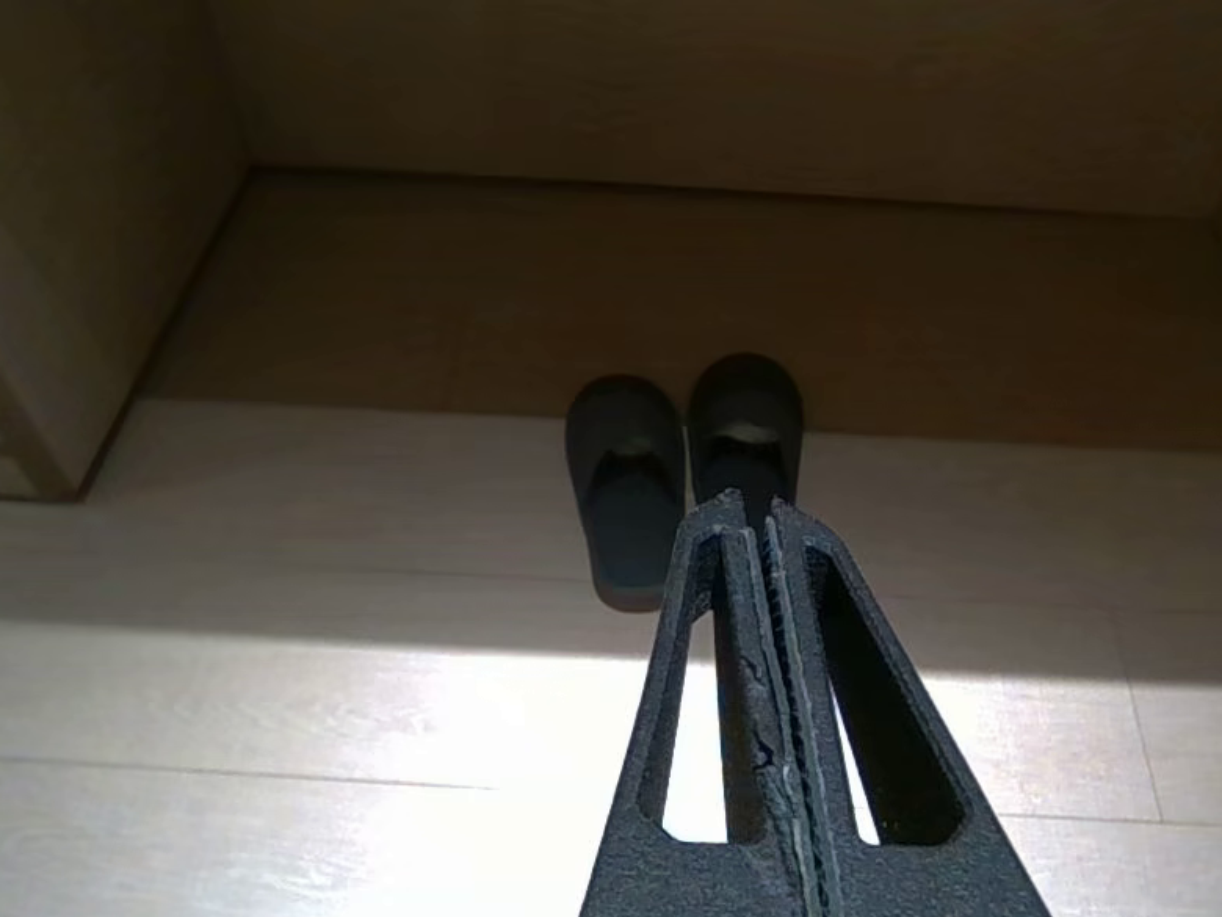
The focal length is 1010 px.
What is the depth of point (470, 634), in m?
0.843
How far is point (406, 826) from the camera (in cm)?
74.4
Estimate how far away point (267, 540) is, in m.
0.895
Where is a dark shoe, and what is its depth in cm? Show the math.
Location: (622, 425)
Opposite edges: (575, 495), (682, 492)
Span in the image = sqrt((682 - 575)^2 + (495 - 492)^2) = 107 px
True span ≈ 9.6 cm
Distance = focal length * true span / span in the image = 1010 * 9.6 / 107 = 90.6 cm
